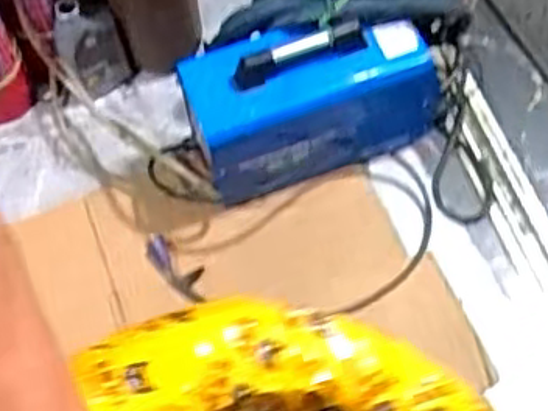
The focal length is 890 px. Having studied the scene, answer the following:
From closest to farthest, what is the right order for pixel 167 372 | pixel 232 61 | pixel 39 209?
pixel 167 372 < pixel 232 61 < pixel 39 209

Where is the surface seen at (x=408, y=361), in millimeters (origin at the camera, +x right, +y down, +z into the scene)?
(92, 107, 625)

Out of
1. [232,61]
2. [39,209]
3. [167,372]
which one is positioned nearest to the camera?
[167,372]

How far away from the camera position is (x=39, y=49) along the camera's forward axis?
1470 millimetres

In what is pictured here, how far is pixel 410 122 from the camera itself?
1487mm

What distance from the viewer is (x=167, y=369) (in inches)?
20.60

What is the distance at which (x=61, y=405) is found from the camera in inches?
14.70

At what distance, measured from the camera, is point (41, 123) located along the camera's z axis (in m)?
1.547

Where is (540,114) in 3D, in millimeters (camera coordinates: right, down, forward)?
(449, -155, 1538)

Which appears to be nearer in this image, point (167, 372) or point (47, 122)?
point (167, 372)

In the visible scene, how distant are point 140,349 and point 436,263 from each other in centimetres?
98.5

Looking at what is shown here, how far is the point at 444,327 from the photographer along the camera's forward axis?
1.411 m

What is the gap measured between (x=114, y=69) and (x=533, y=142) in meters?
0.725

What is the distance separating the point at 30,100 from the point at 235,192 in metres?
0.401

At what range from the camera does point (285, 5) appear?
4.319 feet

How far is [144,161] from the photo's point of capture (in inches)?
57.19

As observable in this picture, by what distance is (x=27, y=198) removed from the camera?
150.9cm

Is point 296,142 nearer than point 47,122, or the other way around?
point 296,142

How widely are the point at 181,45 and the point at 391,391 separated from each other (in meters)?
1.016

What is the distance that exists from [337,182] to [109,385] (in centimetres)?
99.4

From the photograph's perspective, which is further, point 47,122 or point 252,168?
point 47,122

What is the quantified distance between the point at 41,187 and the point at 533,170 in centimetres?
82.8

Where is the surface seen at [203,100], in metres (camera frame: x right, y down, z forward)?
(-0.105, -0.155, 1.299)
